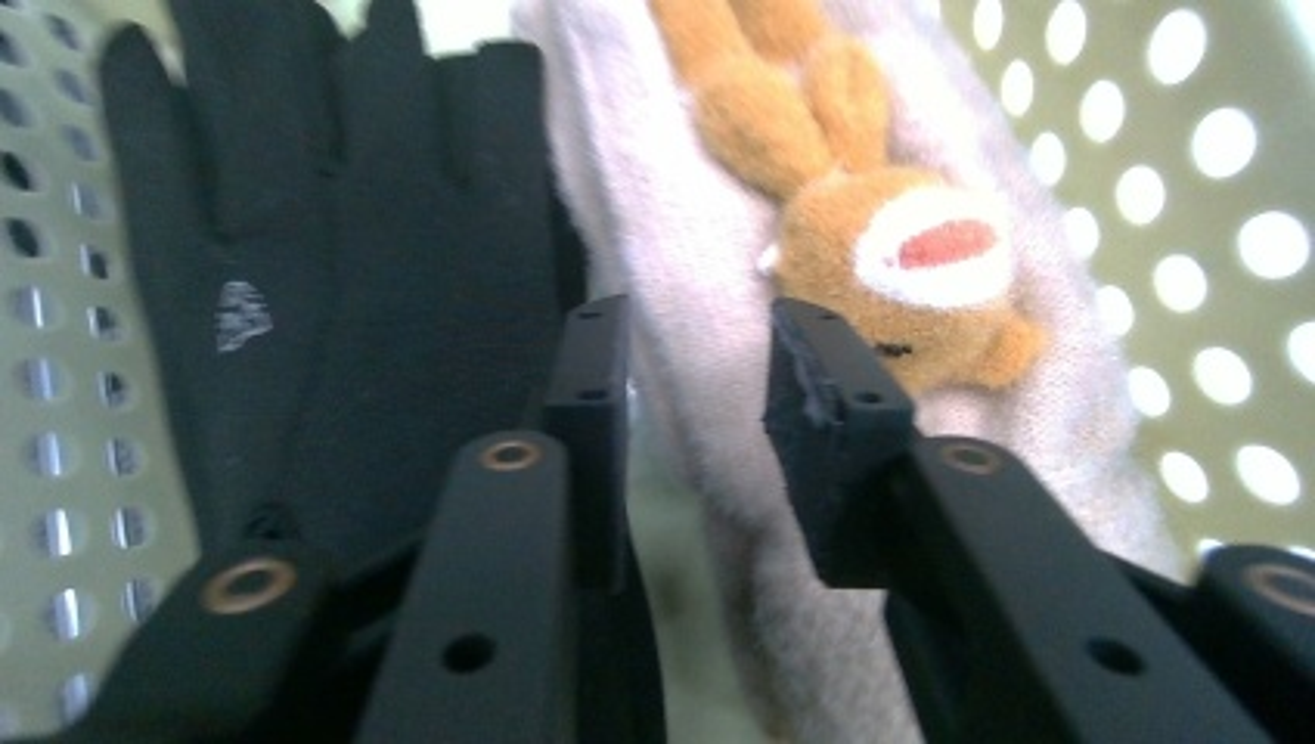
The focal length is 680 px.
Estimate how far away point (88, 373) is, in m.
0.138
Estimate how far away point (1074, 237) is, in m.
0.119
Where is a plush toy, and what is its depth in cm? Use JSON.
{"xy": [891, 255], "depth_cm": 10.2}
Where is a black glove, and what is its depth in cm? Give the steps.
Position in the image: (336, 175)
Opposite edges: (143, 295), (557, 254)
Apparent span = √((557 - 143)² + (295 - 254)²) = 416 px
Physical span ≈ 8.9 cm
Distance = focal length × physical span / apparent span = 680 × 8.9 / 416 = 14.5 cm
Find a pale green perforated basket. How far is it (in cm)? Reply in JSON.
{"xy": [97, 537], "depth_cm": 12.9}
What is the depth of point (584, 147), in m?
0.139
